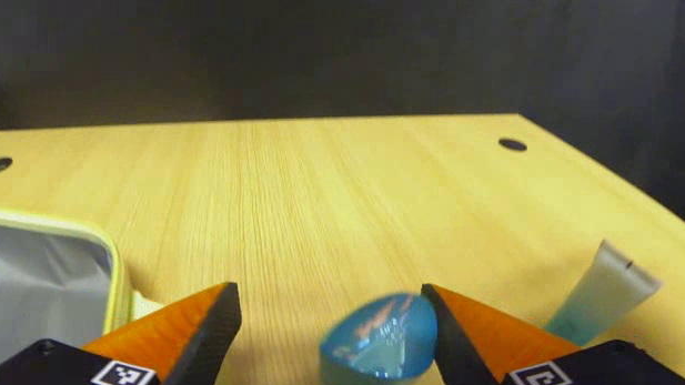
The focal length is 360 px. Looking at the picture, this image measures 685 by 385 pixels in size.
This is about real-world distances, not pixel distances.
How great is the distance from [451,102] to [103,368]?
637mm

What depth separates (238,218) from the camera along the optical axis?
349 millimetres

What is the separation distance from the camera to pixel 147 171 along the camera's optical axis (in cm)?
39.9

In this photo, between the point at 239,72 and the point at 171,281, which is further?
the point at 239,72

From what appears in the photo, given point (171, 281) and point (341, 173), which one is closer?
point (171, 281)

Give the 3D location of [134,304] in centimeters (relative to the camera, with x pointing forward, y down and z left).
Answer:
(18.5, 8.5, 12.6)

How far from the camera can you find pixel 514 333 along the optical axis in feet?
0.349

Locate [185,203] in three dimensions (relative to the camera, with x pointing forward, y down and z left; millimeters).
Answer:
(359, 18, 168)

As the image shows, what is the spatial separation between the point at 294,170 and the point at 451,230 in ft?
0.667

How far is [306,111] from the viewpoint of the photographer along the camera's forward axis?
21.24 inches

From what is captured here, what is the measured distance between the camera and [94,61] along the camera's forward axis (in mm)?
382

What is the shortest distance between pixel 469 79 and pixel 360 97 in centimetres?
20.6

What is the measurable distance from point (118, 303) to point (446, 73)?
579 mm

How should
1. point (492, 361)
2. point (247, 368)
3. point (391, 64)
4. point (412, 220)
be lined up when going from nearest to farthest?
point (492, 361)
point (247, 368)
point (412, 220)
point (391, 64)

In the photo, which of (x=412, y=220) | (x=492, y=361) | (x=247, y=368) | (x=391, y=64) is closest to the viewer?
(x=492, y=361)

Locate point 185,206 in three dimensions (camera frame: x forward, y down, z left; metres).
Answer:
(0.354, 0.022, 0.166)

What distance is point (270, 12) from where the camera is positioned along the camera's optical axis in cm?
40.7

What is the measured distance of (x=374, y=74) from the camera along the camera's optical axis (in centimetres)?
52.5

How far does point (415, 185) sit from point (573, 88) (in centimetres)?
54.1

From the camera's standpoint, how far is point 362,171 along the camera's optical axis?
1.458 ft

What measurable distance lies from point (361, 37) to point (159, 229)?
39.6 cm

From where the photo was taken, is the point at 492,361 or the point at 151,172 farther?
the point at 151,172

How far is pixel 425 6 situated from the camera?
45.5 centimetres
